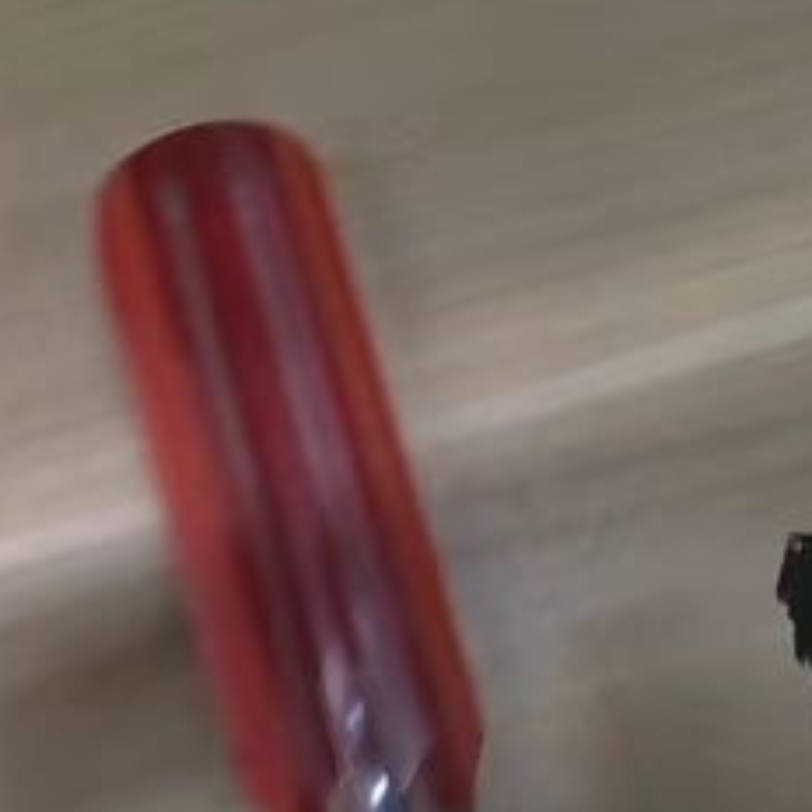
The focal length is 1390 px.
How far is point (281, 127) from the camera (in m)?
0.151
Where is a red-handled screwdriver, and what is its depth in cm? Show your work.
Position in the image: (295, 519)
Endpoints: (233, 742), (466, 678)
Apparent size = sqrt((466 - 233)**2 + (742 - 678)**2) = 242 px
Physical size ~ 2.2 cm
Distance from the camera = focal length * physical size / apparent size = 1390 * 2.2 / 242 = 12.6 cm
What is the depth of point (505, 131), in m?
0.150
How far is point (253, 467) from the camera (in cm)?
12.8
